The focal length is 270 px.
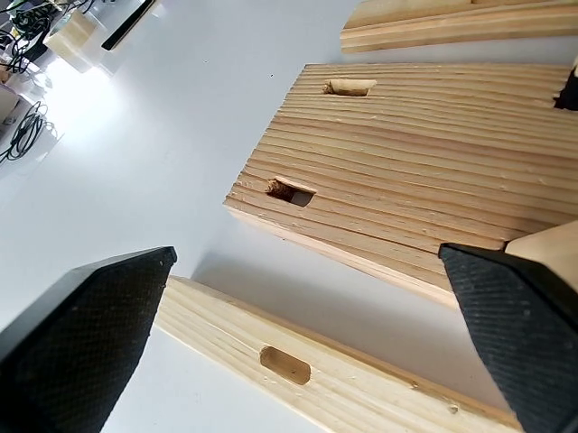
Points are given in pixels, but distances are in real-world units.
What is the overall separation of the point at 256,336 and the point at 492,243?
0.405ft

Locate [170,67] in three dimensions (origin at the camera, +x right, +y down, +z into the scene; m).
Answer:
(-0.176, -0.229, 0.377)

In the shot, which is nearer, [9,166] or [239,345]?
[239,345]

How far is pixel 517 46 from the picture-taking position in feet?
0.592

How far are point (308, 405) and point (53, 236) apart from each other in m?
0.362

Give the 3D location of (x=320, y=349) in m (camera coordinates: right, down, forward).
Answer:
(0.011, 0.056, 0.133)

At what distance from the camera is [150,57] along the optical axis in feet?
1.374

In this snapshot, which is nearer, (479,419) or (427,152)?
(479,419)

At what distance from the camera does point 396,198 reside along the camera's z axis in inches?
5.69

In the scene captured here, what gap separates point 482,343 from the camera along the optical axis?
2.72 inches

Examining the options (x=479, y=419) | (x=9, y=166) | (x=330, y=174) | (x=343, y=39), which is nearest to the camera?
(x=479, y=419)

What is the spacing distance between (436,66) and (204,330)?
0.706 feet

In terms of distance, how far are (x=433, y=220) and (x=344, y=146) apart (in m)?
0.072

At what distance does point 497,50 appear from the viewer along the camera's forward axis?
186 mm

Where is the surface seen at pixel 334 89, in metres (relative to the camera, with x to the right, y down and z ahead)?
(0.027, -0.107, 0.203)

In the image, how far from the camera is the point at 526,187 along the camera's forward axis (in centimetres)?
12.3

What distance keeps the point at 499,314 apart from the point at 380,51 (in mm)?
238

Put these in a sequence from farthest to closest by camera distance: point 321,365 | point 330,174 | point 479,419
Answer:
point 330,174 → point 321,365 → point 479,419

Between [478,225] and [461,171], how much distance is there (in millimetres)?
30

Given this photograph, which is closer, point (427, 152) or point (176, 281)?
point (427, 152)

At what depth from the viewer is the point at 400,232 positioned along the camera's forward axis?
0.449 feet

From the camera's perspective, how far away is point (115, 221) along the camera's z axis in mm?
284

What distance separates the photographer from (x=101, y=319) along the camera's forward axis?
0.060 m
